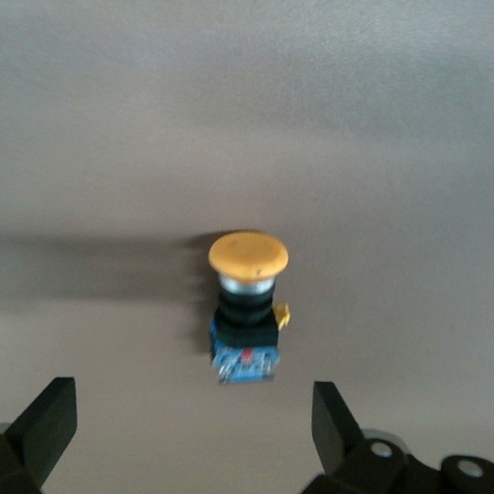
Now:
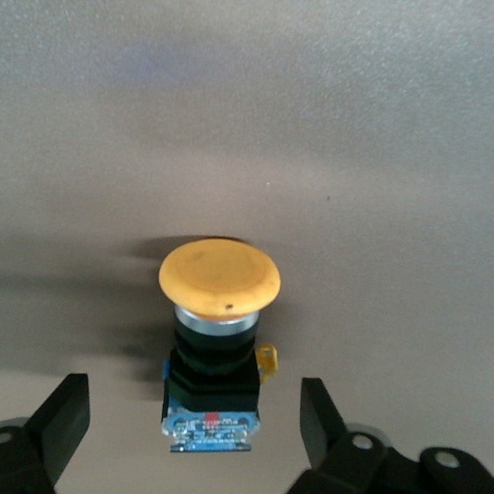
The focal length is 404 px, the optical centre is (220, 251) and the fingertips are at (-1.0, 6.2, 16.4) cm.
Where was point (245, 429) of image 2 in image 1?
[269, 362]
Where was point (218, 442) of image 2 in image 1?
[251, 374]
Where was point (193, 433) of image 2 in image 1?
[234, 367]
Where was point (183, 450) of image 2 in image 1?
[225, 383]
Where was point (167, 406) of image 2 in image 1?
[215, 348]
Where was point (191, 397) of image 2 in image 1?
[232, 340]
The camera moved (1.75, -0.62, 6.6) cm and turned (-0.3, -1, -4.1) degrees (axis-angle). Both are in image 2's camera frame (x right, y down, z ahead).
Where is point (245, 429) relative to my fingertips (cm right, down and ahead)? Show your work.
In image 1: (269, 362)
Lens distortion: small
Corrected for the turn = (269, 362) rotated by (0.3, 1, 4.1) degrees = (268, 363)
Disparity in y = 363 - 429 = -66 px
Pixels from centre = 363 - 251 = 112 px
Depth = (focal length * move down - pixels from centre * move ahead) / disparity = (404 * (-0.62) - 112 * 6.6) / (-66) = (-250.48 - 739.2) / (-66) = -989.68 / (-66) = 15.0 cm
Right of the camera = (x - centre x) * depth / focal length = (245 - 220) * 15.0 / 404 = 0.9 cm
Down from the camera = (y - centre y) * depth / focal length = (429 - 251) * 15.0 / 404 = 6.6 cm
From the fingertips = (right, down, depth) - fingertips = (0.9, 6.6, 15.0) - (-1.0, 6.2, 16.4) = (1.9, 0.4, -1.4) cm
Between the fingers? yes
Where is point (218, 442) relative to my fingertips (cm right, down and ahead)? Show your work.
In image 1: (251, 374)
Lens distortion: small
Corrected for the turn = (251, 374) rotated by (0.3, 1, 4.1) degrees = (249, 374)
Disparity in y = 374 - 442 = -68 px
Pixels from centre = 374 - 251 = 123 px
Depth = (focal length * move down - pixels from centre * move ahead) / disparity = (404 * (-0.62) - 123 * 6.6) / (-68) = (-250.48 - 811.8) / (-68) = -1062.28 / (-68) = 15.6 cm
Right of the camera = (x - centre x) * depth / focal length = (218 - 220) * 15.6 / 404 = -0.1 cm
Down from the camera = (y - centre y) * depth / focal length = (442 - 251) * 15.6 / 404 = 7.4 cm
From the fingertips = (right, down, depth) - fingertips = (-0.1, 7.4, 15.6) - (-1.0, 6.2, 16.4) = (0.9, 1.2, -0.8) cm
Between the fingers? maybe
